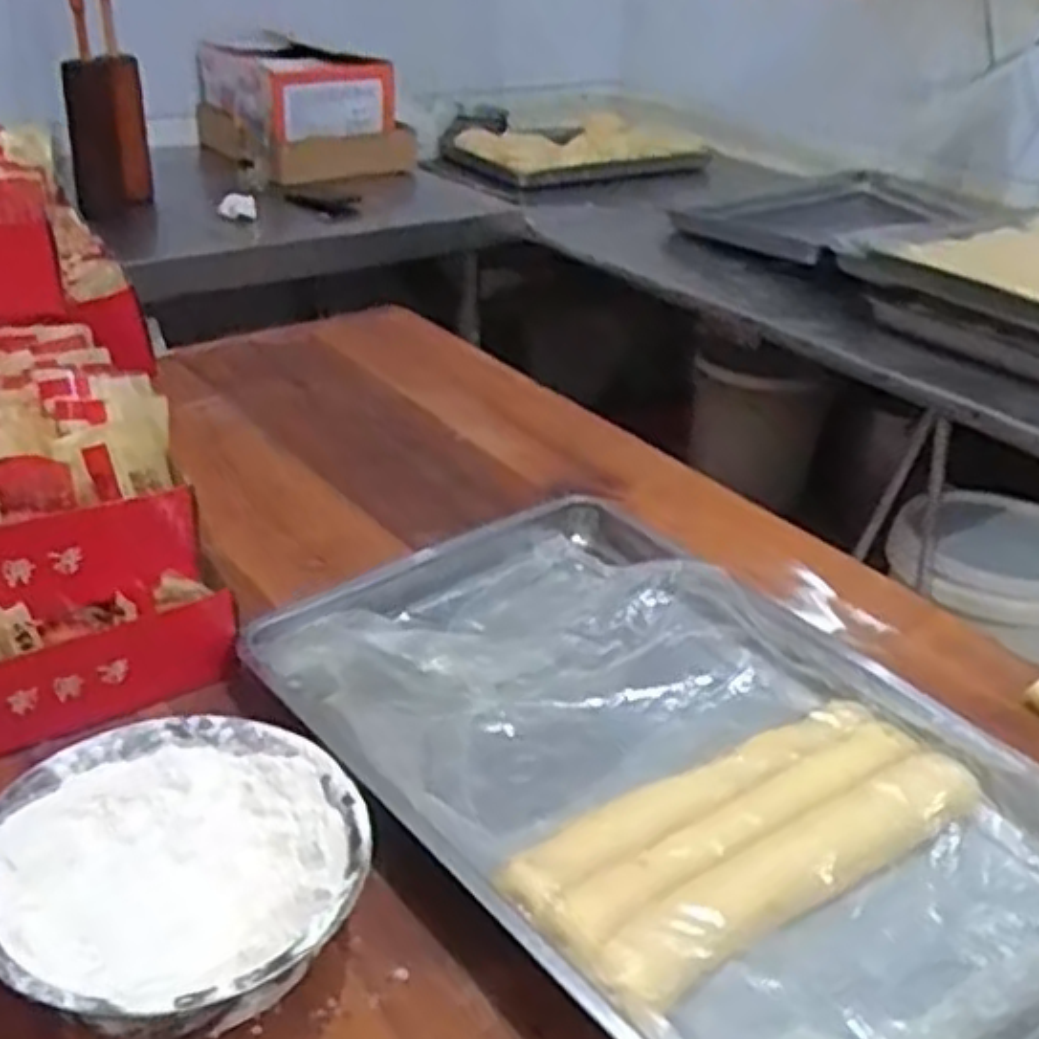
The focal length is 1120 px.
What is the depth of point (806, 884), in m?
0.697
